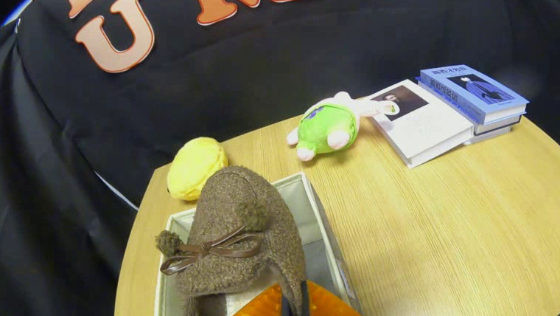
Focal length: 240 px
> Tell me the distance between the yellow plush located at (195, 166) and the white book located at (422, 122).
about 52 centimeters
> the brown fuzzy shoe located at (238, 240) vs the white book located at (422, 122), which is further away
the white book
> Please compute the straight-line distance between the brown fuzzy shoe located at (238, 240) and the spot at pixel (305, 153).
about 39 centimeters
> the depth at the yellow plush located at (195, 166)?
about 54 centimeters
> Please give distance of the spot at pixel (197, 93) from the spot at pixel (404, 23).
about 72 centimeters
